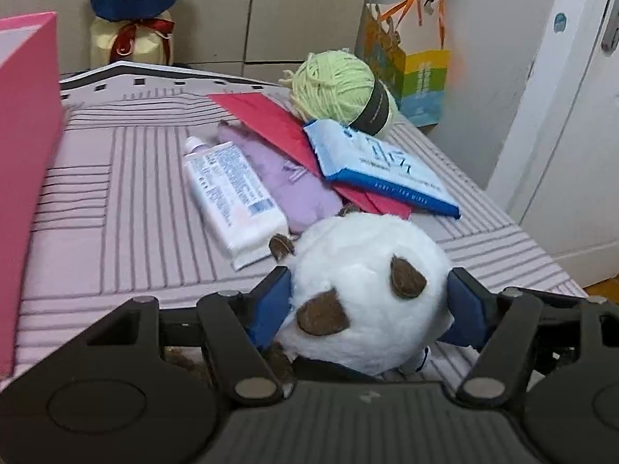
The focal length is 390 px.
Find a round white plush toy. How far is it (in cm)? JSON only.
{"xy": [368, 296], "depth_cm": 14.3}
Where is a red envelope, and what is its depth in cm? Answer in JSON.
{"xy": [280, 126], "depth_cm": 30.0}
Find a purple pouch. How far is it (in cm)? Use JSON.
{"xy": [290, 181], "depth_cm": 26.1}
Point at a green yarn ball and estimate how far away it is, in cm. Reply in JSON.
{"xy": [342, 92], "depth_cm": 31.6}
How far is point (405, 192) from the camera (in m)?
0.293
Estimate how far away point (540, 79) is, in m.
0.642
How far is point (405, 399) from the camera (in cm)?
5.6
